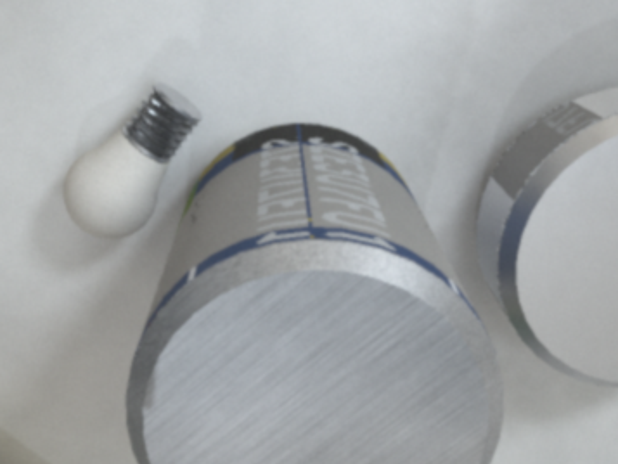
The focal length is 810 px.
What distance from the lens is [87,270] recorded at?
26.0 centimetres

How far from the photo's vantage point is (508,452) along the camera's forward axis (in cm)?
28.9

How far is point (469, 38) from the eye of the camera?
0.24m

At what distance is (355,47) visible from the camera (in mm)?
240

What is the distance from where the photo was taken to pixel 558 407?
283 mm

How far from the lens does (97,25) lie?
0.23 metres

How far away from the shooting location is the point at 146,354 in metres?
0.15

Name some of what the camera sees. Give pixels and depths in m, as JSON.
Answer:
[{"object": "can", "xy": [310, 359], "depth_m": 0.150}, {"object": "bulb", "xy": [128, 167], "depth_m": 0.225}]
